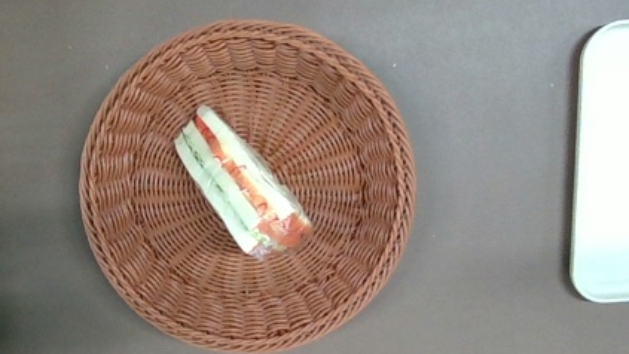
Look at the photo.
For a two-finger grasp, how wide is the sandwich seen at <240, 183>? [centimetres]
Approximately 5.6 centimetres.
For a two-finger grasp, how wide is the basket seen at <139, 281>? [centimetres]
Approximately 30.0 centimetres.
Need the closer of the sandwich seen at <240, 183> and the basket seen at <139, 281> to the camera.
The sandwich, by the look of it.
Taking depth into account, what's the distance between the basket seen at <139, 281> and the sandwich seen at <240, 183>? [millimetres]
157 millimetres or so.
